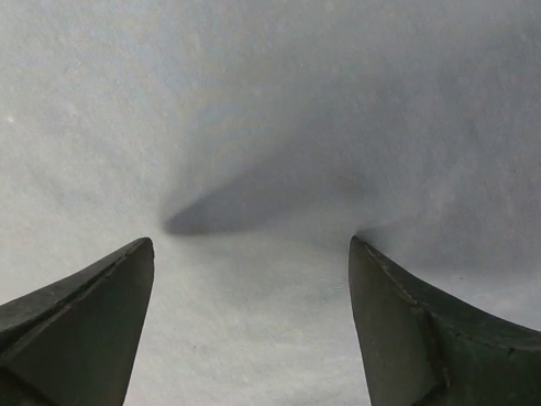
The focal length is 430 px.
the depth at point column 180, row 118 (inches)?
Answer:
5.5 inches.
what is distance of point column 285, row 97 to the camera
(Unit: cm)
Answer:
13.1 centimeters.
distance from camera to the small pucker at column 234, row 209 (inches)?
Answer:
6.0 inches.
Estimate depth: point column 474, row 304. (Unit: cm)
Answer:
15.1 centimeters.
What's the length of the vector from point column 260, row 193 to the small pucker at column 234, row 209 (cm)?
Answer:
1.2 centimeters.
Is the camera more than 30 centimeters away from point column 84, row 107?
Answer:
No.
